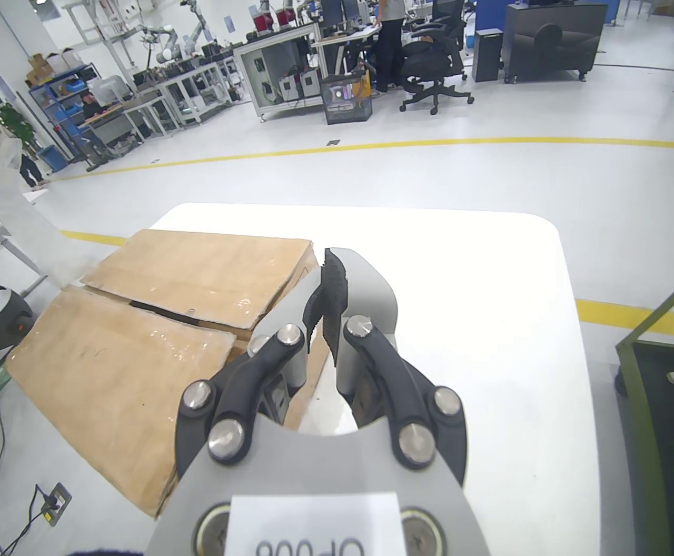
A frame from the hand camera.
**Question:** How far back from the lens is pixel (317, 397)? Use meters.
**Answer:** 0.317m.

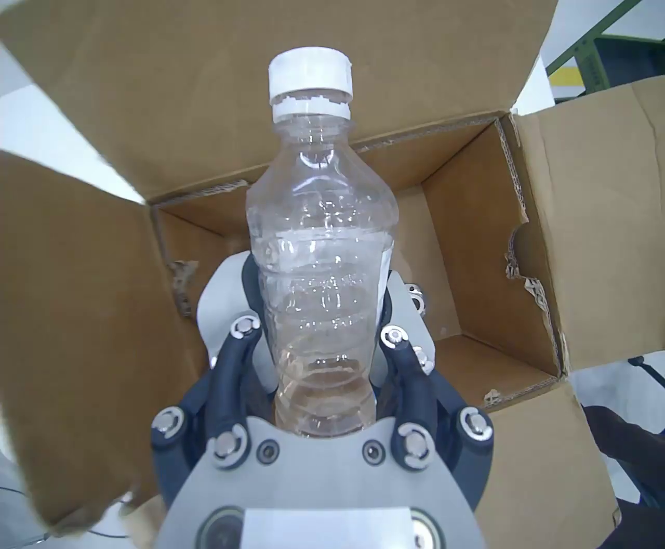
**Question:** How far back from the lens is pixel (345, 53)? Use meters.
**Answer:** 0.139m.

